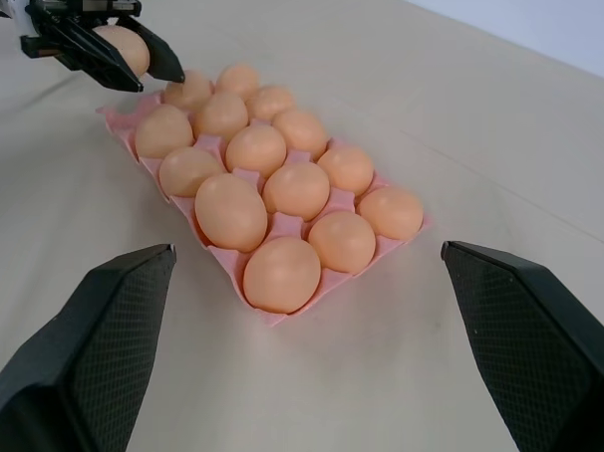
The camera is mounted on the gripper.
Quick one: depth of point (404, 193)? 26.3 cm
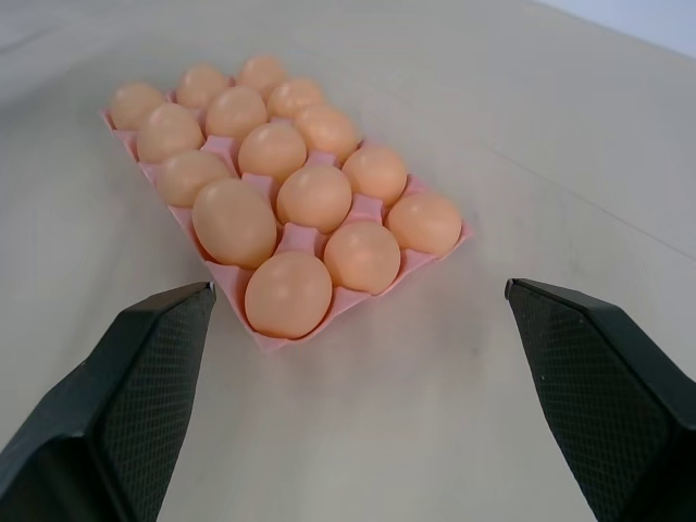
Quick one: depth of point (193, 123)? 28.3 cm
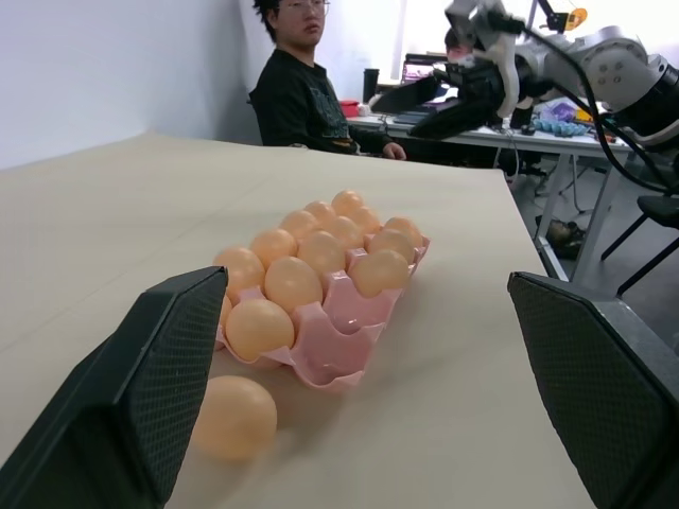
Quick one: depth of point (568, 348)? 7.7 cm
